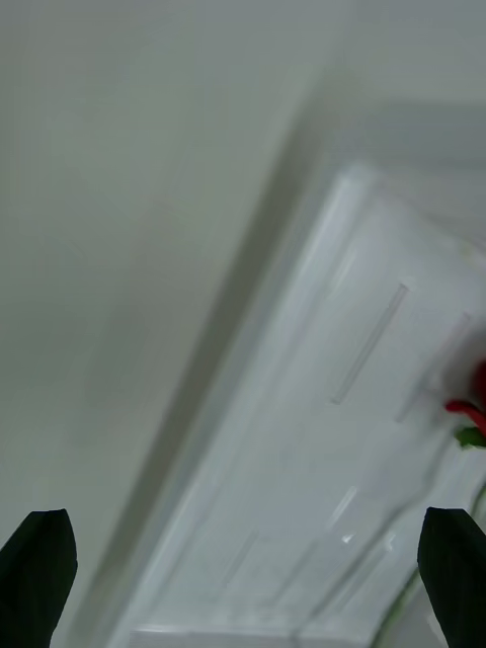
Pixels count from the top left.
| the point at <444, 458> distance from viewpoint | 11 in |
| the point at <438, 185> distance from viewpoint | 7 in |
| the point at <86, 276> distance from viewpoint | 7 in |
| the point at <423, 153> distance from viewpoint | 7 in |
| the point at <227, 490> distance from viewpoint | 10 in |
